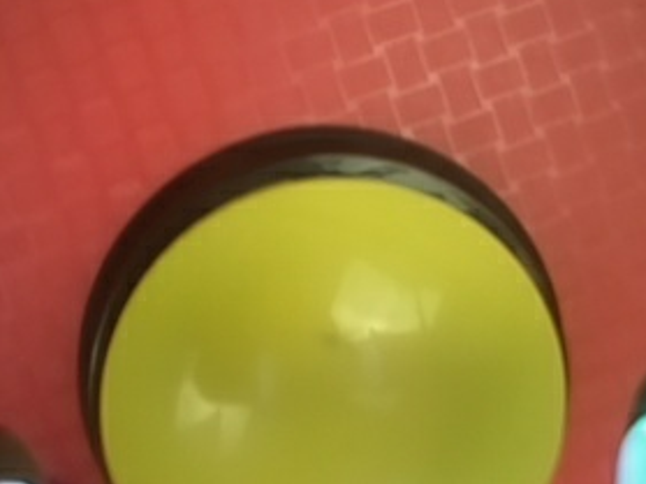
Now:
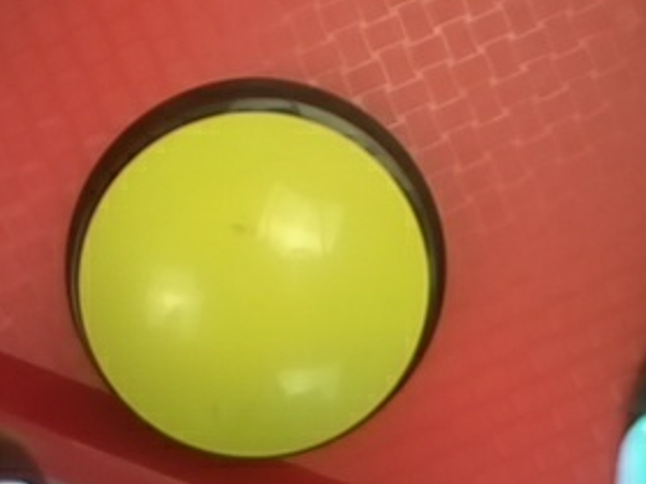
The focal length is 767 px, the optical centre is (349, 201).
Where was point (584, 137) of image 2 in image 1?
out of view
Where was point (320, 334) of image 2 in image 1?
out of view
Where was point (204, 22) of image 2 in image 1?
[276, 47]
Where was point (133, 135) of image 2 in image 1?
[180, 192]
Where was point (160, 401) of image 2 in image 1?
out of view
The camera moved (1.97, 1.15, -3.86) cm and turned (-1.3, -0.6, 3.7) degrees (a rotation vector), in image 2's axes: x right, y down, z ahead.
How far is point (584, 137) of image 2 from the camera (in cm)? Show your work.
Same point in image 1: out of view, so can't triangulate
Depth ≈ 18.8 cm
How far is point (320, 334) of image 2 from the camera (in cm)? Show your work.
Same point in image 1: out of view, so can't triangulate
Depth ≈ 14.8 cm
